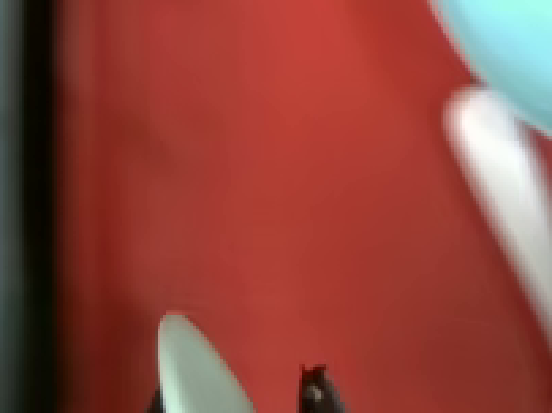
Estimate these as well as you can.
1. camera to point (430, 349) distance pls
Approximately 0.297 m
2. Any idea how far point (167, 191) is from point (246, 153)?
Approximately 0.027 m
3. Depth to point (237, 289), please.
Approximately 0.280 m
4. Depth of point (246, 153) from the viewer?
Approximately 0.271 m
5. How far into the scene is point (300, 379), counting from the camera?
Approximately 0.290 m
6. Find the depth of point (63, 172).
Approximately 0.261 m
